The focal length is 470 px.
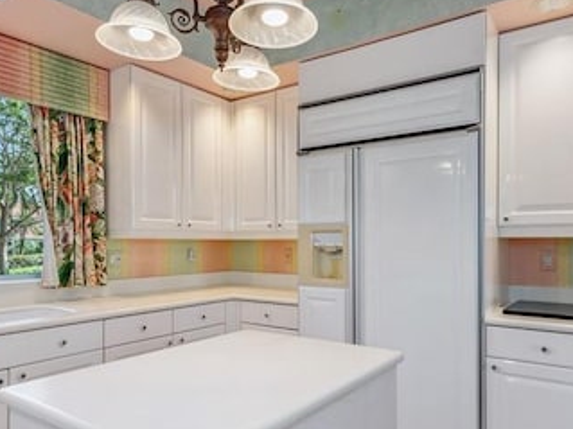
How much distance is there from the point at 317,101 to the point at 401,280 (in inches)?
47.0

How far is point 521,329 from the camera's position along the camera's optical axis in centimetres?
222

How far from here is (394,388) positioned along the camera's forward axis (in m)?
1.57

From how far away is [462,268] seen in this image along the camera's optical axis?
236cm

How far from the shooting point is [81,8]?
2424 mm

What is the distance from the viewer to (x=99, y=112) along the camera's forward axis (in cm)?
314

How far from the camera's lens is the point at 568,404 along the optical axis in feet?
6.86

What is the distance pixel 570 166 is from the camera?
7.71 feet

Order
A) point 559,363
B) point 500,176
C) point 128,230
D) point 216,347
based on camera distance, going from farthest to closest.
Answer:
point 128,230 > point 500,176 > point 559,363 > point 216,347

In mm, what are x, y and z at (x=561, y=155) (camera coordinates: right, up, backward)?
(1382, 292, -2374)

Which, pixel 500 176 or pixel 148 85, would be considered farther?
pixel 148 85

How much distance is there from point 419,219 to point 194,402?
1705mm

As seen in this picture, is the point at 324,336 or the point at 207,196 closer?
the point at 324,336

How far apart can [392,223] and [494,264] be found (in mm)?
588

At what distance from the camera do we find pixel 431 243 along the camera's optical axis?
2462 mm

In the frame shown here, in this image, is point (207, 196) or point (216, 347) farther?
point (207, 196)

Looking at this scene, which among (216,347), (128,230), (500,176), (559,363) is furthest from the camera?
(128,230)

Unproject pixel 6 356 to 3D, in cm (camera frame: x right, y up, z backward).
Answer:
(-127, -65, -214)

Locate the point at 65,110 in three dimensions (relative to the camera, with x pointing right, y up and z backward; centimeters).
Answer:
(-135, 63, -296)

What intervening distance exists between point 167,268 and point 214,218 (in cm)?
54

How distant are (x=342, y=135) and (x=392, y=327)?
1.14 meters

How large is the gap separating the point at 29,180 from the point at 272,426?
2.60 m

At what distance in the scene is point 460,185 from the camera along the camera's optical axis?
238 cm
